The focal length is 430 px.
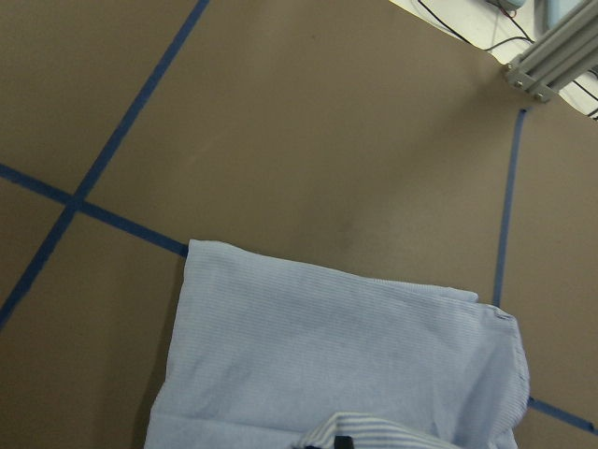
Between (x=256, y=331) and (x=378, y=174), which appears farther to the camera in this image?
(x=378, y=174)

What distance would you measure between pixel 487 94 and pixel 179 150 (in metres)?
0.390

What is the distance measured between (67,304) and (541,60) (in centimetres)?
56.5

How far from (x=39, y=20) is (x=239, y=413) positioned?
38.9cm

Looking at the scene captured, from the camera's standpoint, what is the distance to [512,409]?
1.333 feet

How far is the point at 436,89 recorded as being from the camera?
1.717 ft

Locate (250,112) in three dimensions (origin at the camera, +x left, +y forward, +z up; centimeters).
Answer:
(4.8, 43.2, 11.3)

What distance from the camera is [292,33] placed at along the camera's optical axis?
482mm

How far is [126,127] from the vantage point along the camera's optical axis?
387mm

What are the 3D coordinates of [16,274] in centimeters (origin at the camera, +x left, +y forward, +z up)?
(21.1, 32.4, -3.5)

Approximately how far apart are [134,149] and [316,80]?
20.6cm

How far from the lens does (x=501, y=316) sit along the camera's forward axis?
0.439 m

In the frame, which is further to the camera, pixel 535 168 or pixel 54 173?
pixel 535 168

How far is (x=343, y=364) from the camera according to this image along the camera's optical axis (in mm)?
370

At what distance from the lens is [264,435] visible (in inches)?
13.03

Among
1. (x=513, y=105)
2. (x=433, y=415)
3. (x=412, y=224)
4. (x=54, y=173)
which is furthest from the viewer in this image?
(x=513, y=105)

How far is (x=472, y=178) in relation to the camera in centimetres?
49.5

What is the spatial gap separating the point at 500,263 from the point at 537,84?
0.814ft

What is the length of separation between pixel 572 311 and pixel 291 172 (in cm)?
34.4

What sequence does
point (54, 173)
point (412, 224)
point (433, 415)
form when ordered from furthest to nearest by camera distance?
point (412, 224) → point (433, 415) → point (54, 173)

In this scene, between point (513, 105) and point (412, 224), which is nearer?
point (412, 224)

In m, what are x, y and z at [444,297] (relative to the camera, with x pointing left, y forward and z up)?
(-0.140, 0.420, -0.068)

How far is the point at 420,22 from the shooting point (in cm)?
55.2
